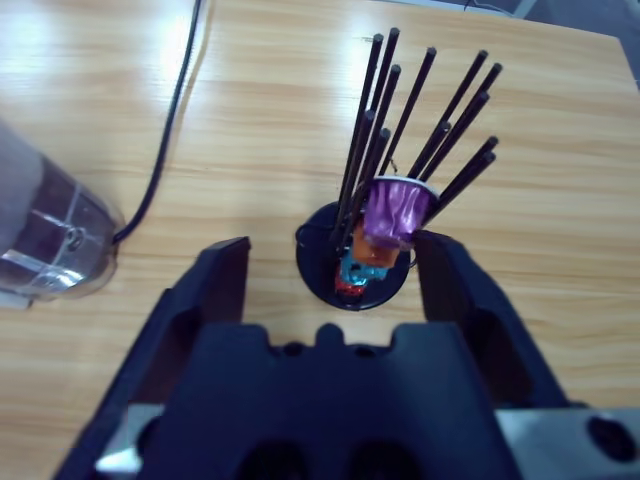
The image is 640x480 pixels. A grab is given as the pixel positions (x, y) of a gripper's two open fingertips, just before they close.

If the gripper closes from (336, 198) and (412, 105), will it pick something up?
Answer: Yes

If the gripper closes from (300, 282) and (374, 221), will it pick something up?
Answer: No

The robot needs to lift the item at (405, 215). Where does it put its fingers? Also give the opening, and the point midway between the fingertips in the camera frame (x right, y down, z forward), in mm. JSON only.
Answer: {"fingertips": [[340, 134], [449, 213]], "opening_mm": 62, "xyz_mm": [30, -37, 136]}

